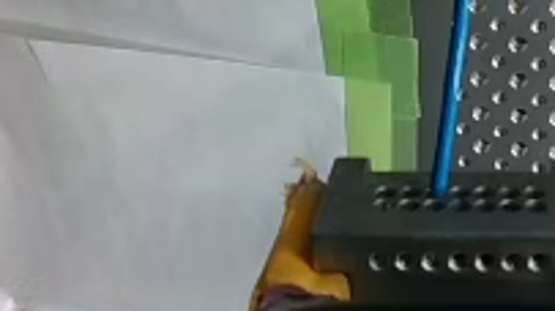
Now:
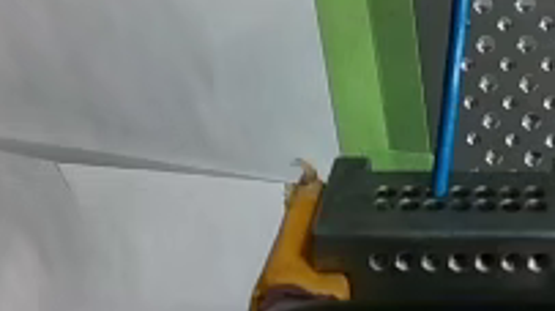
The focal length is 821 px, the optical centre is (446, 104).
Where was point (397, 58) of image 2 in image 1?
out of view
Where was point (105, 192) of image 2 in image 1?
[78, 72]
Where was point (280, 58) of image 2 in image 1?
out of view
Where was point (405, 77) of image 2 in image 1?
out of view
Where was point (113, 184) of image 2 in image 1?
[86, 64]
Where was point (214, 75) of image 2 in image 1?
out of view
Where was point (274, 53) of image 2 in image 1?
out of view
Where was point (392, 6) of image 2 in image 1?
out of view
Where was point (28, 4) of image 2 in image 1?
out of view
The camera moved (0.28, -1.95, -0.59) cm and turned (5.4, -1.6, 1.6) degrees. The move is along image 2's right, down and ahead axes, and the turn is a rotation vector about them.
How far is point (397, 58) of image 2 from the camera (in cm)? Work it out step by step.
Same point in image 1: out of view, so can't triangulate
Depth: about 40.7 cm
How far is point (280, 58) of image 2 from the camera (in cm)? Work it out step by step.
Same point in image 1: out of view, so can't triangulate
Depth: about 42.4 cm
